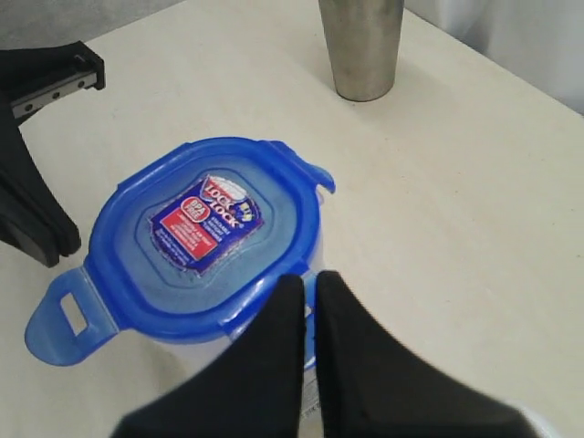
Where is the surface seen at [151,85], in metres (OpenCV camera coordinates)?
(-0.160, -0.134, 0.516)

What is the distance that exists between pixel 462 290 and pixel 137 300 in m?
0.235

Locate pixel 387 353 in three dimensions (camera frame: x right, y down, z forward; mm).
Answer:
(16, 25, 75)

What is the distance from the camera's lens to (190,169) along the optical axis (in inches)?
7.14

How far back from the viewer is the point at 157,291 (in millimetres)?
154

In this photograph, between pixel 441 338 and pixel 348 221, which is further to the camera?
pixel 348 221

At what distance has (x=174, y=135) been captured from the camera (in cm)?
45.7

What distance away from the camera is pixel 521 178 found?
0.364m

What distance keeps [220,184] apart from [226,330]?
0.057 metres

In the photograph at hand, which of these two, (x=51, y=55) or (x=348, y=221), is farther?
(x=348, y=221)

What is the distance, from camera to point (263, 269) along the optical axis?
150mm

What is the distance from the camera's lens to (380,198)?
1.219 feet

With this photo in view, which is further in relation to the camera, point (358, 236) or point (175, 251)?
point (358, 236)

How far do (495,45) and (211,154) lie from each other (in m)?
0.397

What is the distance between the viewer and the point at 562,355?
27.9 centimetres

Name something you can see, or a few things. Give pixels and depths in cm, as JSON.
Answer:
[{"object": "lid", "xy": [205, 241], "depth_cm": 15.9}, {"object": "steel cup", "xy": [364, 46], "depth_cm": 39.7}]

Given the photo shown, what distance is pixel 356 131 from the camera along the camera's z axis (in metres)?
0.423

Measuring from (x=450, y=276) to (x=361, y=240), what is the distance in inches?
2.71
